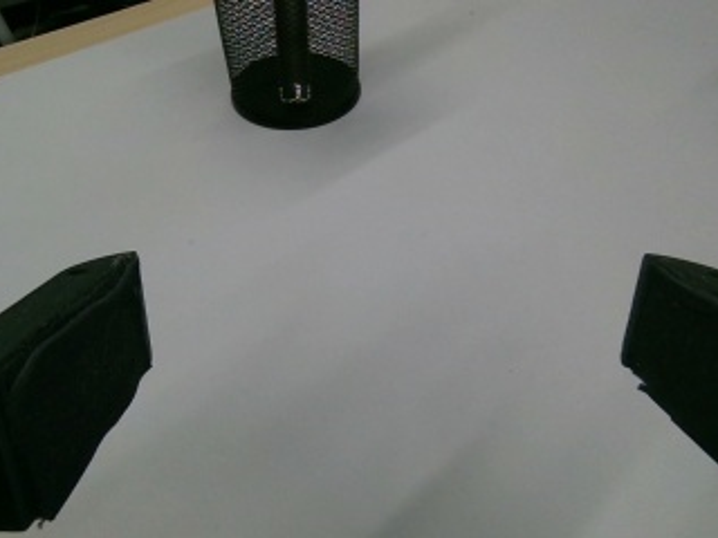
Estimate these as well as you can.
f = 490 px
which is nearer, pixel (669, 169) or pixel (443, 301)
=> pixel (443, 301)
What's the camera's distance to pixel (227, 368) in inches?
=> approximately 7.5 inches
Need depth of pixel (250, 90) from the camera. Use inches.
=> approximately 11.0 inches
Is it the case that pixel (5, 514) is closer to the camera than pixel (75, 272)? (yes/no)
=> yes
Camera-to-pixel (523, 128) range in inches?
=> approximately 11.4 inches
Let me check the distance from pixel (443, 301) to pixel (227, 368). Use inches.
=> approximately 3.7 inches
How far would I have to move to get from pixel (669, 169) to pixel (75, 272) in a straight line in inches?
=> approximately 11.5 inches
